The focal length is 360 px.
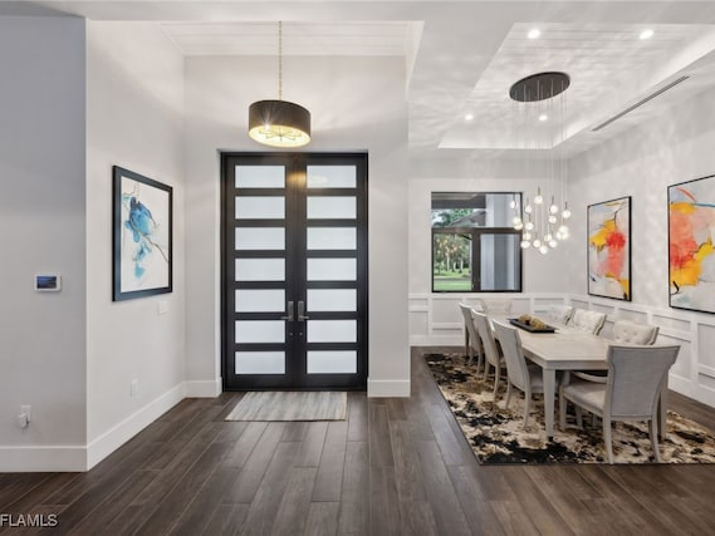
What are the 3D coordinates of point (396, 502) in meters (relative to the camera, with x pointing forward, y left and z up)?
(2.16, -0.24, -1.44)

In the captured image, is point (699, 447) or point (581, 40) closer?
point (699, 447)

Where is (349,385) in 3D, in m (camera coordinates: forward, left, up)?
(4.11, 0.08, -1.36)

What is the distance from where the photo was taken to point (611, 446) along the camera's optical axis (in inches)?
101

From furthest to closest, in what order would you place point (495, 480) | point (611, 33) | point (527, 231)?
point (527, 231), point (611, 33), point (495, 480)

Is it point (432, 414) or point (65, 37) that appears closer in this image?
point (65, 37)

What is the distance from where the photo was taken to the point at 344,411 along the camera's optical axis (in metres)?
3.55

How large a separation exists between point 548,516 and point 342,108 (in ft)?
12.9

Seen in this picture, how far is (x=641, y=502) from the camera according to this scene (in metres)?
2.10

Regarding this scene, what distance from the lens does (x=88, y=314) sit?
2632 millimetres

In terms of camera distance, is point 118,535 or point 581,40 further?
point 581,40

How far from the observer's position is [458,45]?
2.79 meters

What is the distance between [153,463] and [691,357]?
208 inches

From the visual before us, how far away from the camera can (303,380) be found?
4.12 m

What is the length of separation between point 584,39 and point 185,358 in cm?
513

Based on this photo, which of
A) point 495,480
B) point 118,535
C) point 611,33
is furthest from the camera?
point 611,33

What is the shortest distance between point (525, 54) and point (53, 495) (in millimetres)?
5191

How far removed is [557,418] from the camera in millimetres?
3319

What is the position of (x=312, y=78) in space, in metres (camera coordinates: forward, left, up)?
(3.94, 0.49, 2.09)

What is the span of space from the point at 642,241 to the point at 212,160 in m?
5.41

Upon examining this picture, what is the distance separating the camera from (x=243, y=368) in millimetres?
4174

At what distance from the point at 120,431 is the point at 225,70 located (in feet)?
12.0

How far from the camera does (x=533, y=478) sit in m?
2.37
